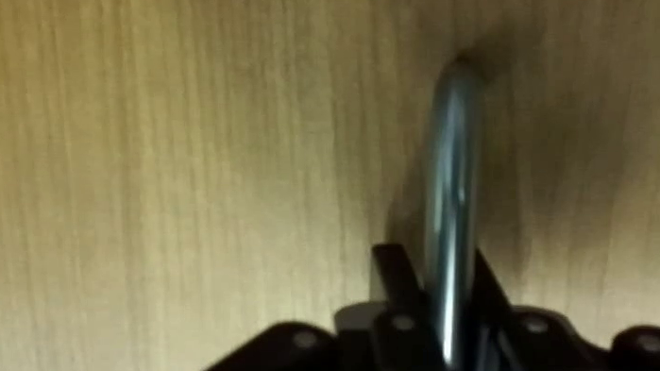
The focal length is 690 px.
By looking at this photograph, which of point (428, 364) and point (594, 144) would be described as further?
point (594, 144)

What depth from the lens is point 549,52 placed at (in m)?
0.212

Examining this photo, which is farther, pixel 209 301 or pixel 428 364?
pixel 209 301

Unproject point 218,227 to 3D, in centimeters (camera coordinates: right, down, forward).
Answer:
(-3.7, 1.4, 22.7)

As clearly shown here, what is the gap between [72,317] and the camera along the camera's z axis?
235mm

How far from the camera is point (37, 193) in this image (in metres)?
0.227

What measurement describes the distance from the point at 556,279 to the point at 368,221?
6.4 cm

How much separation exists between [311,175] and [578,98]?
8.5cm

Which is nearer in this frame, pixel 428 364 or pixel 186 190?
pixel 428 364

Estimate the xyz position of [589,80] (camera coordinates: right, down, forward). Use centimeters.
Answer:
(7.8, -3.1, 21.3)

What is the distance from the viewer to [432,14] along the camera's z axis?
211 millimetres

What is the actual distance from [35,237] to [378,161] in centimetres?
11.8

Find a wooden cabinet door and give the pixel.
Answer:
(79, 165)

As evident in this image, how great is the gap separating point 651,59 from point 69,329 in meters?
0.207

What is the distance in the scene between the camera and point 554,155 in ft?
0.714

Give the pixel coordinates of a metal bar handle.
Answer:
(454,155)

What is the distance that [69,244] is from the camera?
23.0 centimetres

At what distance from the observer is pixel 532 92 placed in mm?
214

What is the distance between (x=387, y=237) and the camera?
0.223 m
